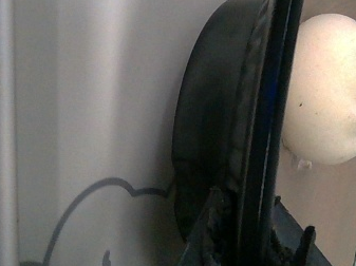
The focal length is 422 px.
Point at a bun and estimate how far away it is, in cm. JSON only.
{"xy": [338, 95], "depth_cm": 13.7}
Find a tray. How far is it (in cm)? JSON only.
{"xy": [99, 5], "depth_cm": 11.8}
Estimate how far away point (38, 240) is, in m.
0.101
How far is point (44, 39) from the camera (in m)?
0.100
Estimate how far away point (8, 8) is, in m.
0.084
